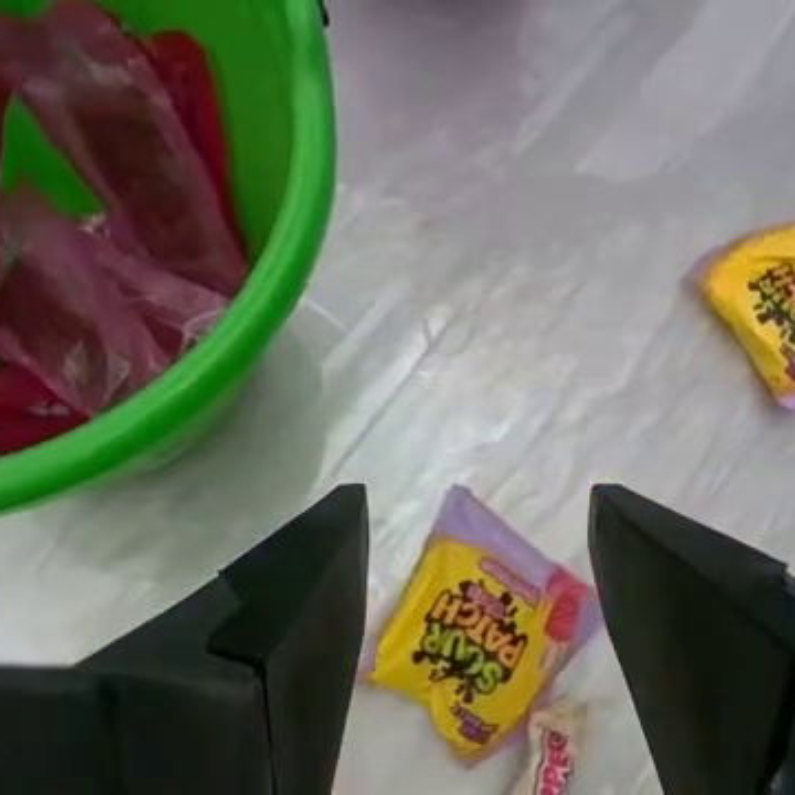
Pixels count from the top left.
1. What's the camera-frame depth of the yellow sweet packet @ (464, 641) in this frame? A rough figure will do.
It's 24 cm away.
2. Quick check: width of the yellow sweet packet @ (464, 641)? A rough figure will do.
I'd put it at 6 cm.
